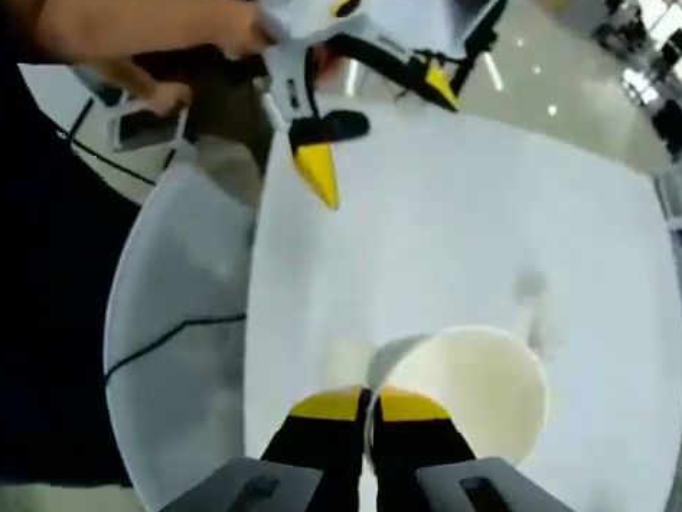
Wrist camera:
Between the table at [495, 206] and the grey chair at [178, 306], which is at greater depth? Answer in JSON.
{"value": "table"}
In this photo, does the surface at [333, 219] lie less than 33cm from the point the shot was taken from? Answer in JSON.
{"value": false}
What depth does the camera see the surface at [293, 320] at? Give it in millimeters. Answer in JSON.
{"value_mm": 419}
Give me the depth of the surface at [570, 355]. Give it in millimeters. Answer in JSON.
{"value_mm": 424}
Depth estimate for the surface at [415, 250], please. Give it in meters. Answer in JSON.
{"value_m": 0.466}
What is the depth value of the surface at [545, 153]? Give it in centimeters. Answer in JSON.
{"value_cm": 56.7}
